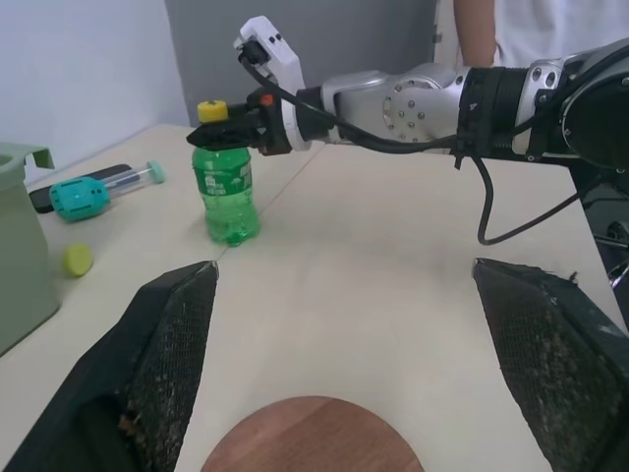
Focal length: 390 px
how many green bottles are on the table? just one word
one
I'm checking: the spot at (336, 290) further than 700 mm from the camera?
No.
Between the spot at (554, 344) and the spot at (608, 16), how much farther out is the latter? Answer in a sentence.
The offset in depth of the spot at (608, 16) relative to the spot at (554, 344) is 676 mm.
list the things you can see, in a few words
robot arm, green bottle, teal item, yellow-green round thing, green container, brown disc, table
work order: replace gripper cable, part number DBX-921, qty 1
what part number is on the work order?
the part number is DBX-921.
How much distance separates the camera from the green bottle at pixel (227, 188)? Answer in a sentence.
In this image, the depth of the green bottle at pixel (227, 188) is roughly 390 mm.
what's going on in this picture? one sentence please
a robot arm is reaching its gripper to a green bottle on a light-colored table, with a few other items around it.
